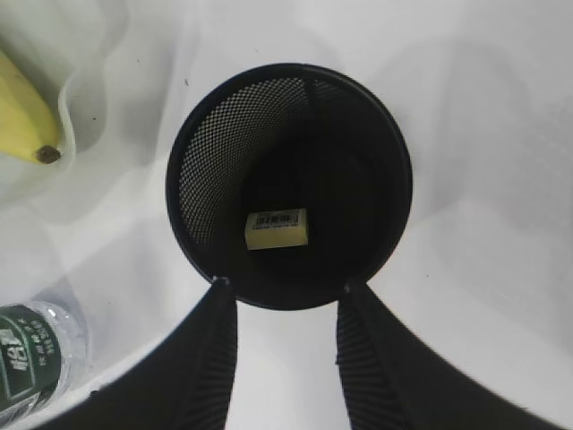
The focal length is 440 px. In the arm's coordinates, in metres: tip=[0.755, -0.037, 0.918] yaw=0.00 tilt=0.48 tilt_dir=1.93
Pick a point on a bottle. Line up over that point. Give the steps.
Bottle: at (31, 359)
Spot straight below the gripper: (319, 248)
Error right in the image ≈ -0.134 m
Error up in the image ≈ -0.049 m
Image right, in the arm's axes = (cos(yaw), sin(yaw)) = (cos(0.00), sin(0.00)) = (1.000, 0.000)
Image up, in the arm's axes = (-sin(yaw), cos(yaw)) = (0.000, 1.000)
Move = error right × image right + error up × image up = -0.134 × (1.000, 0.000) + (-0.049) × (0.000, 1.000) = (-0.134, -0.049) m
New position = tip + move = (0.755, -0.037) + (-0.134, -0.049) = (0.621, -0.086) m
Length of the move = √((-0.134)² + (-0.049)²) = 0.143 m
Already lined up (within 0.02 m)? 0.143 ≥ 0.02, so no
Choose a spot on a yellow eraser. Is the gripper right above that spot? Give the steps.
Yellow eraser: at (277, 228)
Spot straight below the gripper: (319, 248)
Error right in the image ≈ -0.019 m
Error up in the image ≈ 0.012 m
Image right, in the arm's axes = (cos(yaw), sin(yaw)) = (cos(0.00), sin(0.00)) = (1.000, 0.000)
Image up, in the arm's axes = (-sin(yaw), cos(yaw)) = (0.000, 1.000)
Move = error right × image right + error up × image up = -0.019 × (1.000, 0.000) + 0.012 × (0.000, 1.000) = (-0.019, 0.012) m
New position = tip + move = (0.755, -0.037) + (-0.019, 0.012) = (0.736, -0.025) m
Length of the move = √((-0.019)² + 0.012²) = 0.022 m
Lined up (within 0.02 m)? 0.022 ≥ 0.02, so no
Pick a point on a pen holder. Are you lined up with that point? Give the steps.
Pen holder: at (193, 148)
Spot straight below the gripper: (319, 248)
Error right in the image ≈ -0.038 m
Error up in the image ≈ 0.045 m
Image right, in the arm's axes = (cos(yaw), sin(yaw)) = (cos(0.00), sin(0.00)) = (1.000, 0.000)
Image up, in the arm's axes = (-sin(yaw), cos(yaw)) = (0.000, 1.000)
Move = error right × image right + error up × image up = -0.038 × (1.000, 0.000) + 0.045 × (0.000, 1.000) = (-0.038, 0.045) m
New position = tip + move = (0.755, -0.037) + (-0.038, 0.045) = (0.717, 0.008) m
Length of the move = √((-0.038)² + 0.045²) = 0.059 m
Lined up (within 0.02 m)? 0.059 ≥ 0.02, so no
